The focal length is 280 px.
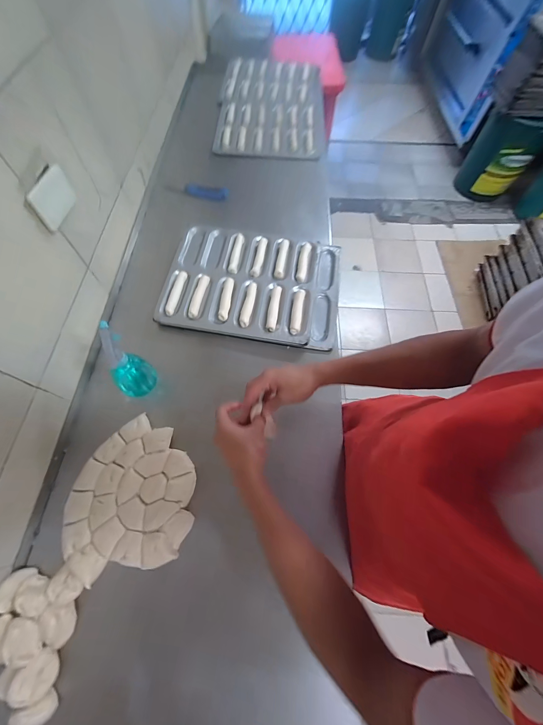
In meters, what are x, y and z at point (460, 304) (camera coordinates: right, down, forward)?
(1.172, -0.370, 1.777)

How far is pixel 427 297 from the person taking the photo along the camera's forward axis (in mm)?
1802

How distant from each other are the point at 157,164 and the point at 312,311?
75.9 cm

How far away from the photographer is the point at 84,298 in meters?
0.640

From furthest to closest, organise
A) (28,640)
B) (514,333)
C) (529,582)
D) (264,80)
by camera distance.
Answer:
(264,80)
(28,640)
(514,333)
(529,582)

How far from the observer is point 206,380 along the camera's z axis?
25.82 inches

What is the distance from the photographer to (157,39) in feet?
3.889

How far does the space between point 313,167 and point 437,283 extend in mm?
1246

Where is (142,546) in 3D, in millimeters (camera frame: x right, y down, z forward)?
(-241, 337, 523)

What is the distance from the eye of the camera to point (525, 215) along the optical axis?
6.110 ft

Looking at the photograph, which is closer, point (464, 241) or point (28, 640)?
point (28, 640)

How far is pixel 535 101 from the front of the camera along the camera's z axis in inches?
60.96

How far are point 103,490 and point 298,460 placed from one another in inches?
15.76

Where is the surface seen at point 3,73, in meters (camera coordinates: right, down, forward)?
(-0.421, -0.452, 0.399)

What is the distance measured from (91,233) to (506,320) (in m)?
0.790

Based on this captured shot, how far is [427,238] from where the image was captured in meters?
1.982

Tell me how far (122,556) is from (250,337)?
508mm

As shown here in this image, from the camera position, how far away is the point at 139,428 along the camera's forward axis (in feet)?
1.985

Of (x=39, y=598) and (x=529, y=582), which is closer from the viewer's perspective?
(x=529, y=582)

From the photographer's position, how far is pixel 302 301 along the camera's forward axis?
0.730 metres

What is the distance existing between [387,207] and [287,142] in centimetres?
140.6

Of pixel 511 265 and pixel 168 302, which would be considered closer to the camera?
pixel 168 302

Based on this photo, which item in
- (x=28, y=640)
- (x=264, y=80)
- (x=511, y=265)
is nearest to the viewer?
(x=28, y=640)
